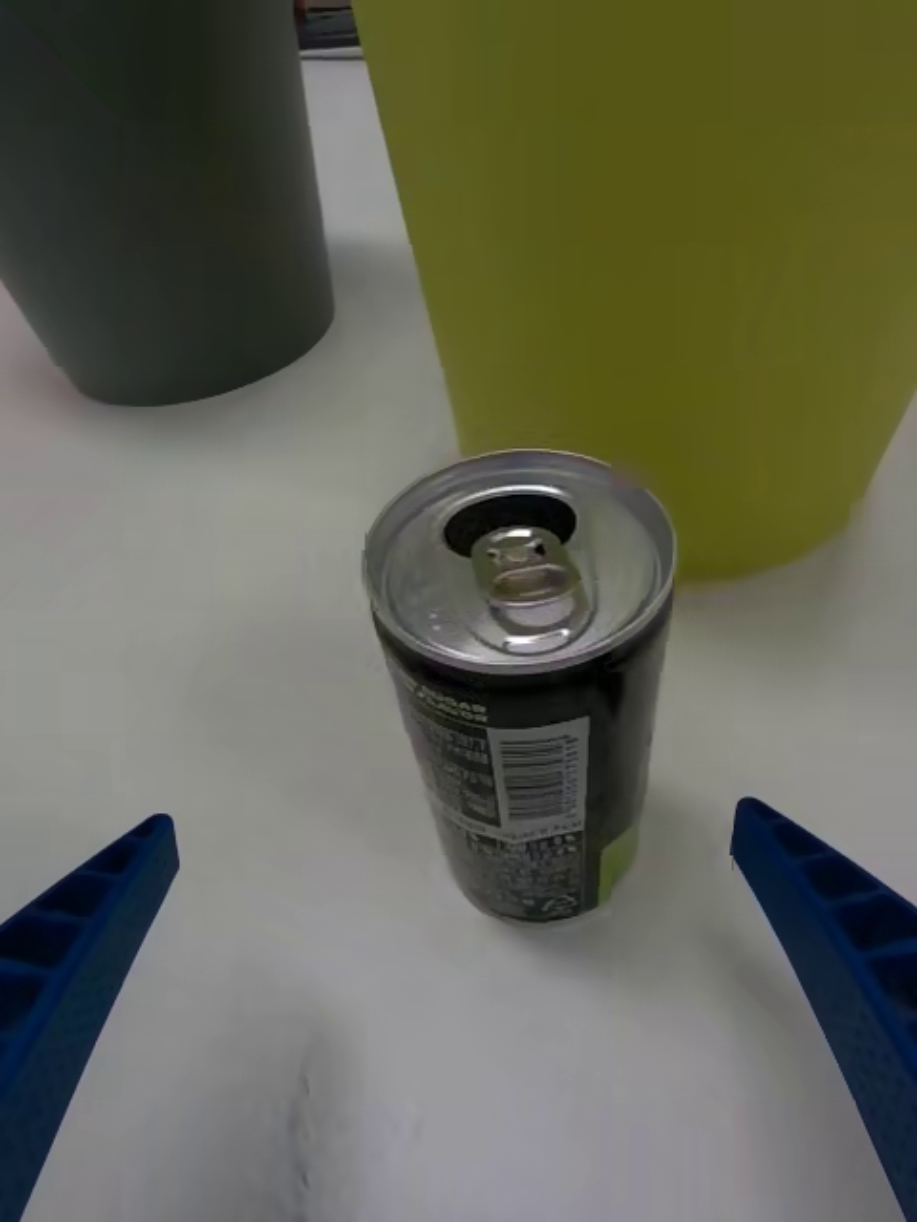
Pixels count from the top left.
Hey, how wide's the can at (522, 680)? Answer in metres. No need to be exact.
Looks like 0.05 meters.
What's the spatial distance between the green bin at (669, 247) and the gray bin at (165, 191)? Answer in metres. No need to be exact.
Around 0.23 meters, point to point.
For this image, determine the depth of the can at (522, 680). Answer in metres. No need to be exact.
Its depth is about 0.11 meters.
